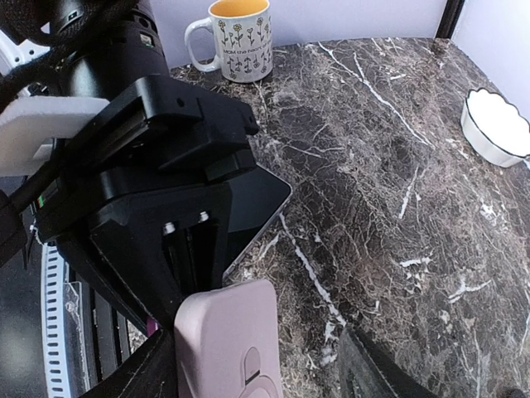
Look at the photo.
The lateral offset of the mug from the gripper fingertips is 1.1 inches to the left.
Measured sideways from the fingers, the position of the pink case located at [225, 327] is 0.5 inches to the left.
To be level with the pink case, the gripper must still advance 0.3 inches.
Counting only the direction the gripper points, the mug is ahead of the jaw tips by 12.9 inches.
